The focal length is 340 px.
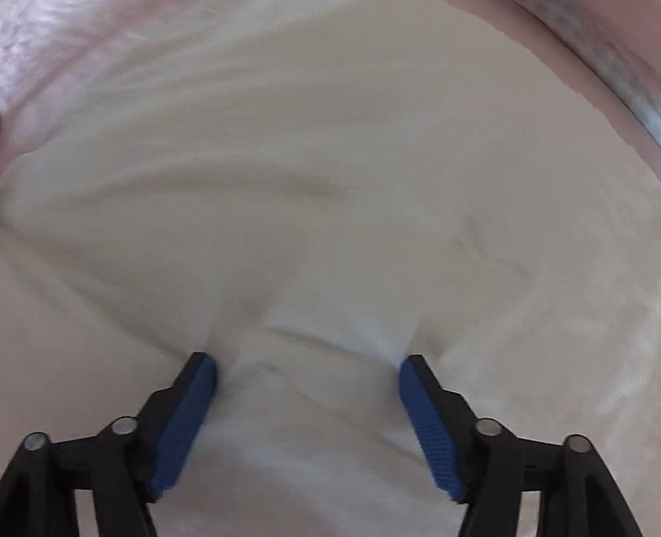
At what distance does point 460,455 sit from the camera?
67mm

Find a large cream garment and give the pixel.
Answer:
[313,154]

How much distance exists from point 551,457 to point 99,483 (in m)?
0.104

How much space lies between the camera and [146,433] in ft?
0.217

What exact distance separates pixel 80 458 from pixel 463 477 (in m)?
0.090

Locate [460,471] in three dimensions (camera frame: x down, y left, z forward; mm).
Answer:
(46, -31, 63)

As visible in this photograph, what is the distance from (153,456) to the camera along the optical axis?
0.198ft

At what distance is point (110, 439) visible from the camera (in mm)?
59

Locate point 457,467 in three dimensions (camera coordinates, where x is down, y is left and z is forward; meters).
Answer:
(0.046, -0.030, 0.065)

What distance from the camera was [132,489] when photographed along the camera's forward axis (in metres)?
0.047

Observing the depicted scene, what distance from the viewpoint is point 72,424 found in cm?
10.8

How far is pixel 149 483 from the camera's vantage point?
54 mm

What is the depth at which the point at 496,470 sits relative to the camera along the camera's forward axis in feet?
0.187
